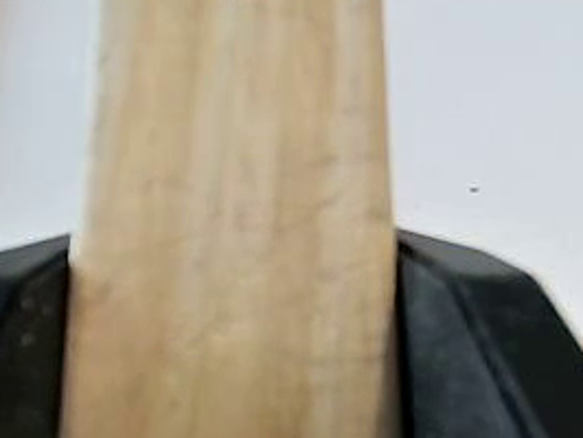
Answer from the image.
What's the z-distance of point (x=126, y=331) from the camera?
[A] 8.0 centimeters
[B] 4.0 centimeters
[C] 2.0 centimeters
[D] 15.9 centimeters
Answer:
[A]
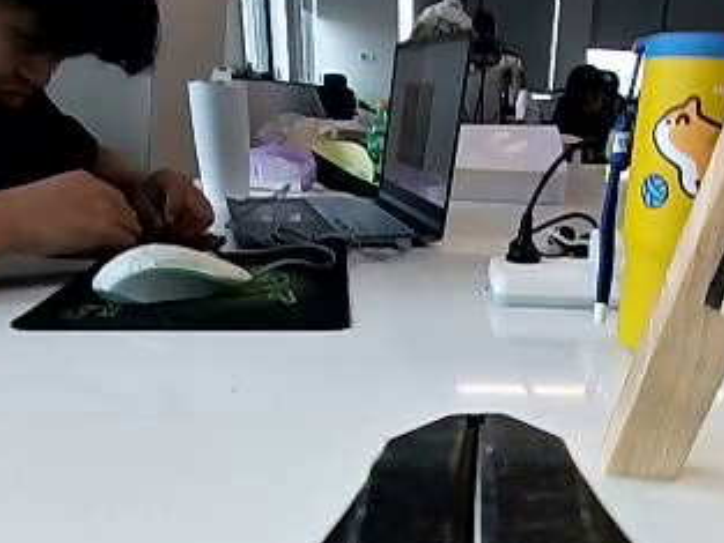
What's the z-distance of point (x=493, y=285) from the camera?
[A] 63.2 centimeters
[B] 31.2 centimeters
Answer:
[A]
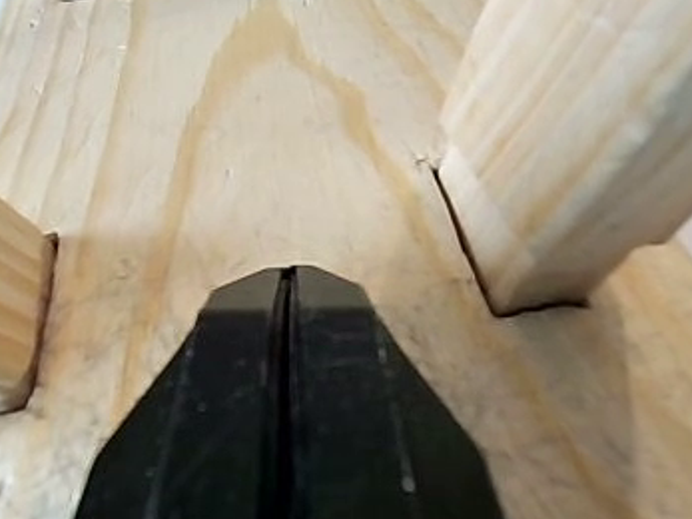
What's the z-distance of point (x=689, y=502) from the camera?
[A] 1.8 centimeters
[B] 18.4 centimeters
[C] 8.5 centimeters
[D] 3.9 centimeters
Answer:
[C]
